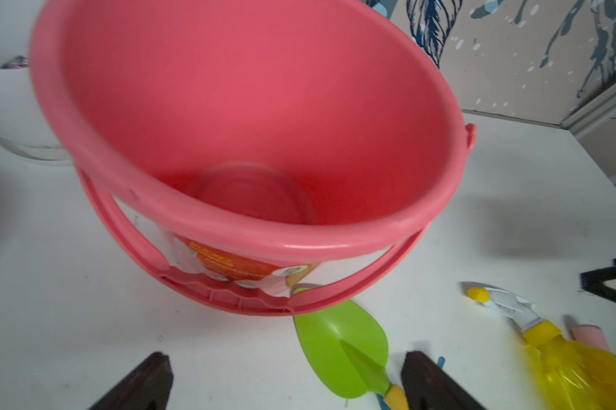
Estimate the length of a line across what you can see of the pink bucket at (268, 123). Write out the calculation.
Real span ≈ 16.0 cm
Edge pixels: (73, 157), (465, 157)
Span in the image = 465 − 73 = 392 px
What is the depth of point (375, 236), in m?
0.089
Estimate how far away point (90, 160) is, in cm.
7.8
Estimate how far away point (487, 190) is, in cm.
41.2
